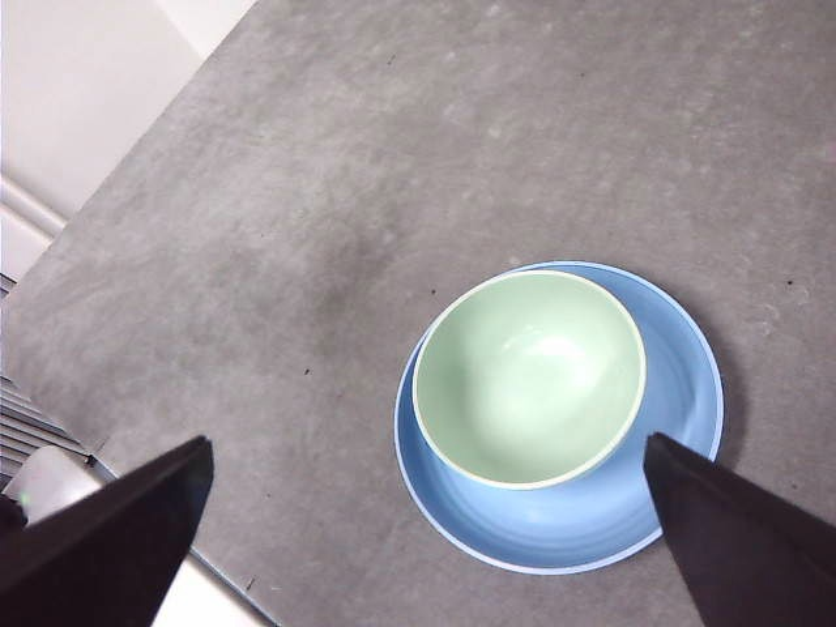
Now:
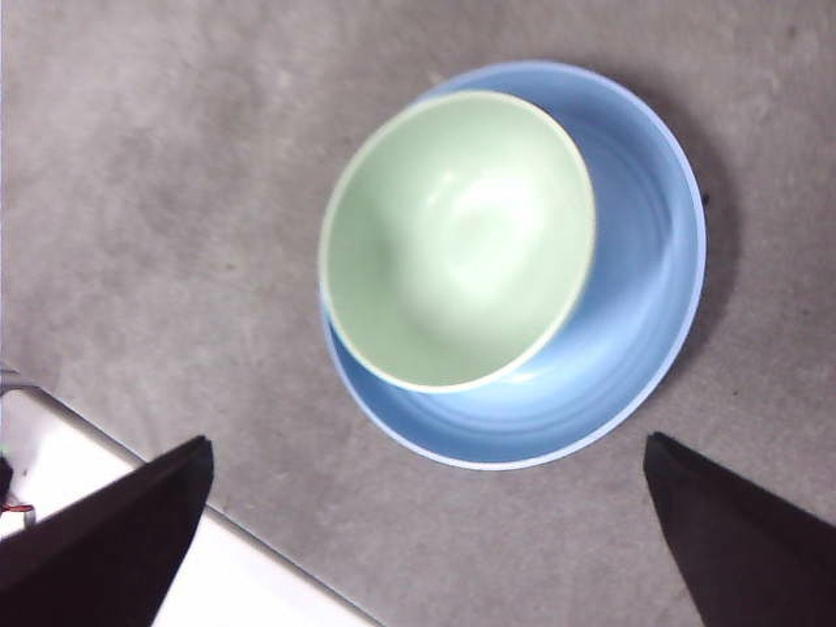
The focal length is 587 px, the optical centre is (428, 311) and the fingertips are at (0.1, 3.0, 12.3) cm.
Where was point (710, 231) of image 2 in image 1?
[722, 412]
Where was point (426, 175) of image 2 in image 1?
[507, 326]
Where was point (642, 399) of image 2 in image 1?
[664, 530]
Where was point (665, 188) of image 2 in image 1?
[691, 372]
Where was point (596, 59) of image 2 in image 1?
[643, 273]
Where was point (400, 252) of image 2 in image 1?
[471, 379]
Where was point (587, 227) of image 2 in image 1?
[635, 389]
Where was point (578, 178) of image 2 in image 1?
[634, 351]
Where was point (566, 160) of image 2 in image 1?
[626, 332]
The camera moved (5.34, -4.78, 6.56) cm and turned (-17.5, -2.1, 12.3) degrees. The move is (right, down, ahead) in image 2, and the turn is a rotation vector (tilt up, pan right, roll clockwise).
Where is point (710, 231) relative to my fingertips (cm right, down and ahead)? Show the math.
In image 1: (722, 412)
Lens distortion: small
Corrected for the turn = (722, 412) rotated by (17.5, 2.1, -12.3) degrees = (749, 163)
Disparity in y = 163 − 231 = -68 px
Pixels from centre = 163 − 311 = -148 px
Depth = (focal length × move down − pixels from centre × move ahead) ÷ disparity = (587 × (-4.78) − (-148) × 6.56) ÷ (-68) = (-2805.86 − (-970.88)) ÷ (-68) = -1834.98 ÷ (-68) = 27.0 cm
Right of the camera = (x − centre x) × depth ÷ focal length = (710 − 428) × 27.0 ÷ 587 = 13.0 cm
Down from the camera = (y − centre y) × depth ÷ focal length = (231 − 311) × 27.0 ÷ 587 = -3.7 cm
From the fingertips = (right, down, depth) − fingertips = (13.0, -3.7, 27.0) − (0.1, 3.0, 12.3) = (12.9, -6.7, 14.7) cm
Between the fingers? no
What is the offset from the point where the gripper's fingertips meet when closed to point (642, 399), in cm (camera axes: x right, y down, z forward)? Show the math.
In image 1: (664, 530)
Lens distortion: small
Corrected for the turn = (664, 530) rotated by (17.5, 2.1, -12.3) degrees = (698, 290)
Disparity in y = 290 − 399 = -109 px
Pixels from centre = 290 − 311 = -21 px
Depth = (focal length × move down − pixels from centre × move ahead) ÷ disparity = (587 × (-4.78) − (-21) × 6.56) ÷ (-109) = (-2805.86 − (-137.76)) ÷ (-109) = -2668.1 ÷ (-109) = 24.5 cm
Right of the camera = (x − centre x) × depth ÷ focal length = (642 − 428) × 24.5 ÷ 587 = 8.9 cm
Down from the camera = (y − centre y) × depth ÷ focal length = (399 − 311) × 24.5 ÷ 587 = 3.7 cm
From the fingertips = (right, down, depth) − fingertips = (8.9, 3.7, 24.5) − (0.1, 3.0, 12.3) = (8.8, 0.7, 12.2) cm
Between the fingers? no
